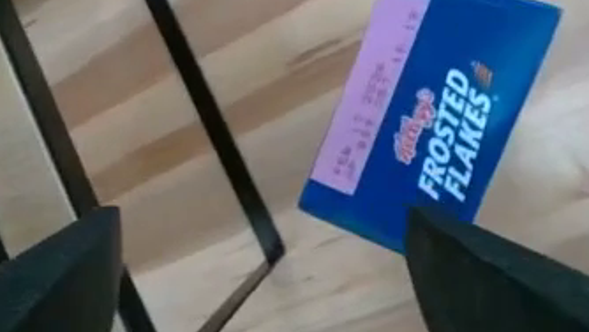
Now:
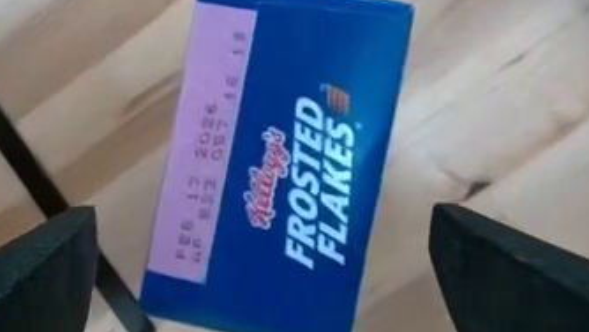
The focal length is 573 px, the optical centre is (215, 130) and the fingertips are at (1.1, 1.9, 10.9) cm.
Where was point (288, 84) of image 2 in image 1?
[445, 58]
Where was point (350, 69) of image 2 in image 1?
[497, 53]
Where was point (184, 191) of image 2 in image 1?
[349, 125]
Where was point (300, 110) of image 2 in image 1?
[450, 78]
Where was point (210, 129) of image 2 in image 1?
[377, 83]
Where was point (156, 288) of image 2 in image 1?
[314, 193]
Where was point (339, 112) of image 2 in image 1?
[482, 84]
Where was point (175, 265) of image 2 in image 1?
[332, 178]
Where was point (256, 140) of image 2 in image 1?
[411, 96]
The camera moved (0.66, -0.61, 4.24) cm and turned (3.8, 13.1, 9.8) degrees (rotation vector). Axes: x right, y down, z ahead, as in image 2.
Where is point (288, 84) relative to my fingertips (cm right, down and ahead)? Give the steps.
Same point in image 1: (445, 58)
Lens distortion: small
Corrected for the turn = (445, 58) rotated by (-3.8, -13.1, -9.8) degrees = (292, 75)
Disparity in y = 75 - 84 = -9 px, too small to triangulate
Estimated depth: about 11.3 cm
Right of the camera = (x - centre x) * depth / focal length = (288 - 215) * 11.3 / 573 = 1.4 cm
Down from the camera = (y - centre y) * depth / focal length = (84 - 130) * 11.3 / 573 = -0.9 cm
From the fingertips = (right, down, depth) - fingertips = (1.4, -0.9, 11.3) - (1.1, 1.9, 10.9) = (0.3, -2.8, 0.4) cm
Between the fingers? no
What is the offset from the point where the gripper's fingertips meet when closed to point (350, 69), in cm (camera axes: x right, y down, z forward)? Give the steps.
Same point in image 1: (497, 53)
Lens distortion: small, but the shift is too small to rely on once the turn is undone
Estimated depth: about 11.2 cm
Right of the camera = (x - centre x) * depth / focal length = (350 - 215) * 11.2 / 573 = 2.6 cm
Down from the camera = (y - centre y) * depth / focal length = (69 - 130) * 11.2 / 573 = -1.2 cm
From the fingertips = (right, down, depth) - fingertips = (2.6, -1.2, 11.2) - (1.1, 1.9, 10.9) = (1.5, -3.1, 0.3) cm
Between the fingers? no
